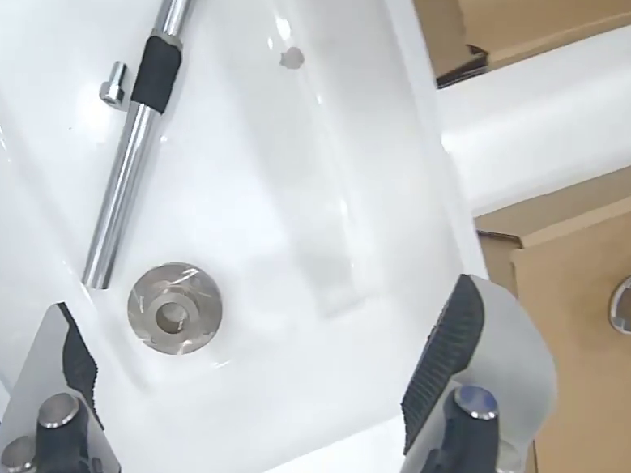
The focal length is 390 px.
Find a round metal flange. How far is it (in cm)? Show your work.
Pixel: (173, 304)
Edges: (127, 308), (221, 308)
Apparent size = 221 − 127 = 94 px
Actual size ≈ 5.5 cm
Depth = focal length × actual size ÷ apparent size = 390 × 5.5 ÷ 94 = 22.8 cm
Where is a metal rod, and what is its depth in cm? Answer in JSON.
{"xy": [141, 125], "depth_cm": 20.9}
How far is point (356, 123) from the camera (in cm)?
22.6
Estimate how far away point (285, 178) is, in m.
0.234
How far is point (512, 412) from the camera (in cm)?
7.8
